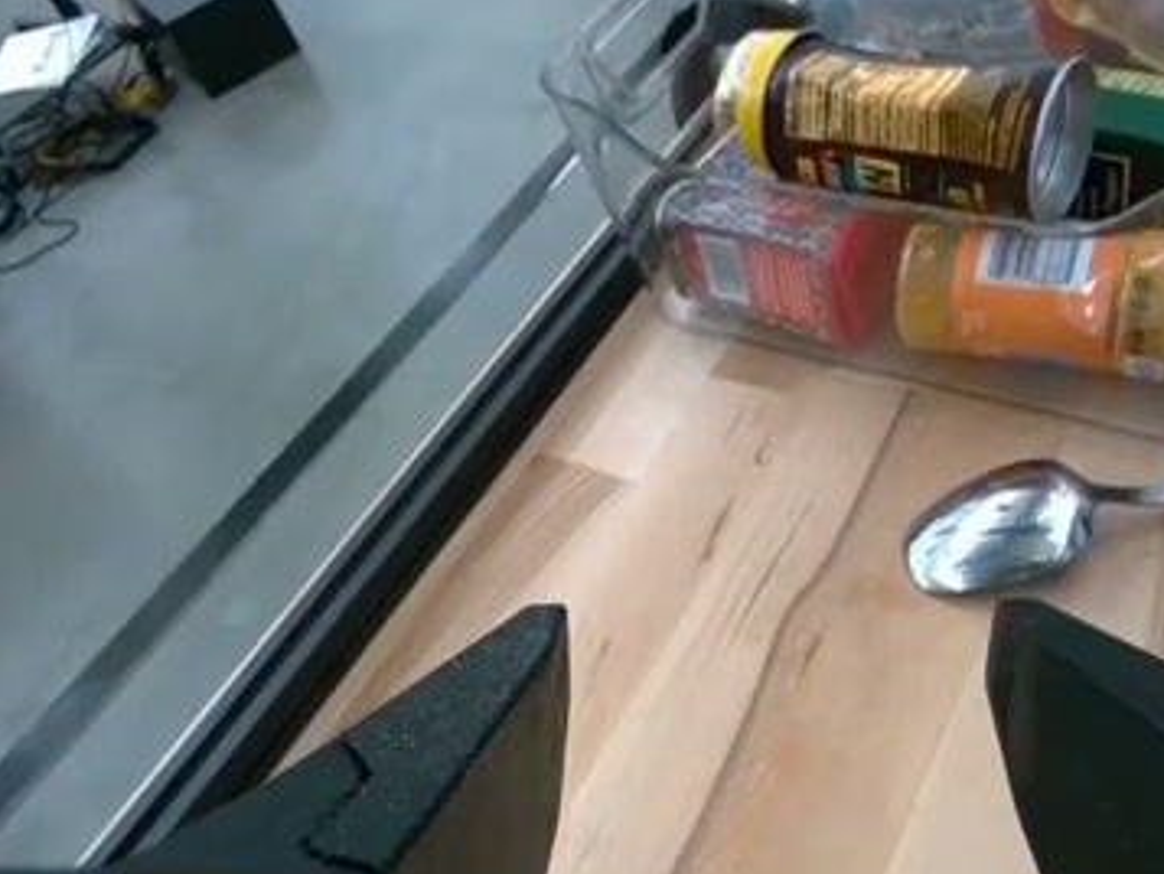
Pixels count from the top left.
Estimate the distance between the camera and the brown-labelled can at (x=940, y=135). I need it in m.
roughly 0.322 metres
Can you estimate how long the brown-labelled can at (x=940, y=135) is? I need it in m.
roughly 0.124 metres
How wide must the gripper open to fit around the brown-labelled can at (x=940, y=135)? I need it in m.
roughly 0.043 metres
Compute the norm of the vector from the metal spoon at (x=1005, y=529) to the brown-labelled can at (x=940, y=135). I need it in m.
roughly 0.121 metres
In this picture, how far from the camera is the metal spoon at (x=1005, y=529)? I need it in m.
roughly 0.318 metres
